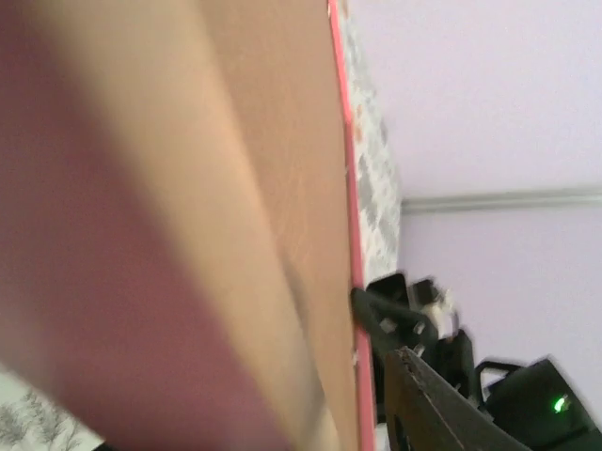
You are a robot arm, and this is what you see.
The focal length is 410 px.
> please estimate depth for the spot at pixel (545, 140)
29 inches.
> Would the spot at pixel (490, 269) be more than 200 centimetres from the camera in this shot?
No.
